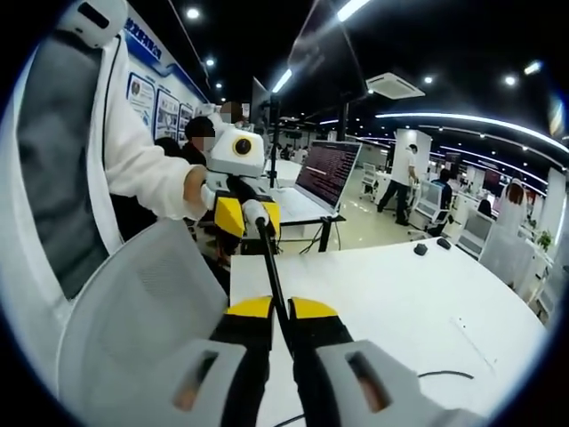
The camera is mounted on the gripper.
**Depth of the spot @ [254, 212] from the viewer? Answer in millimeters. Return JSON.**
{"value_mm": 165}

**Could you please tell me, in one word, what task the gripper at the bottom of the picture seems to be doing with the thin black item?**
Grasping

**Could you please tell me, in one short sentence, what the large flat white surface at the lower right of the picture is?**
It is a white table top.

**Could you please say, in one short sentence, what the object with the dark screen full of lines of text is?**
It is an open laptop.

